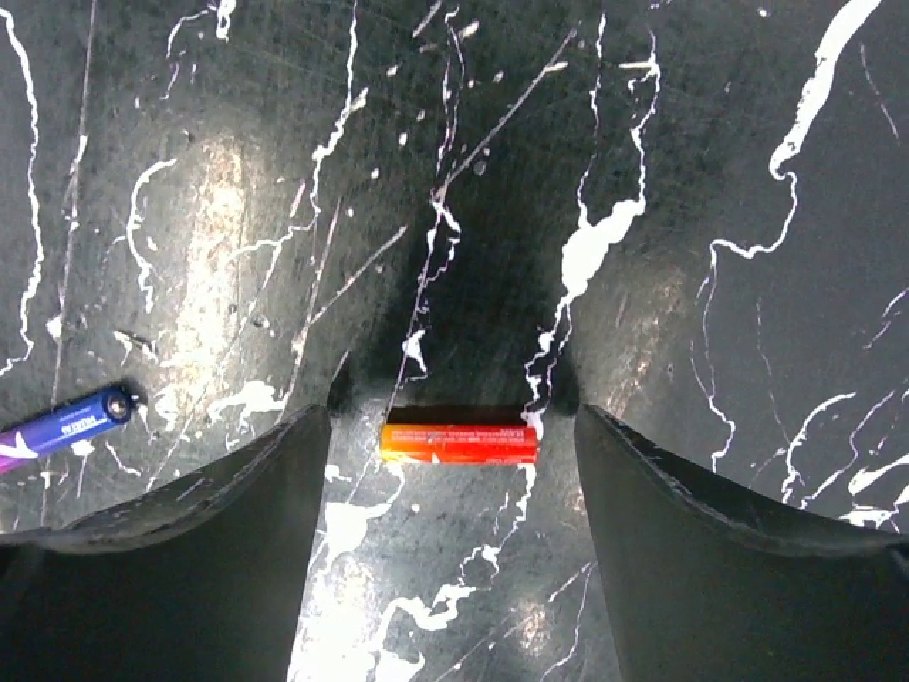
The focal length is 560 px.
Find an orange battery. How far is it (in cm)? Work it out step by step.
Position in the image: (431, 444)
Opposite edges: (381, 443), (535, 446)
Size in pixels = √((535 - 381)² + (446 - 443)²) = 154 px
Physical size ≈ 4.2 cm
Distance from the camera = focal length × physical size / size in pixels = 560 × 4.2 / 154 = 15.3 cm
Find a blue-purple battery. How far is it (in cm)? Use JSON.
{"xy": [100, 412], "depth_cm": 14.6}
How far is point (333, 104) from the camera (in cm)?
12.9
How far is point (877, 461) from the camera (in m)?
0.162
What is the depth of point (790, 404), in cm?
15.5
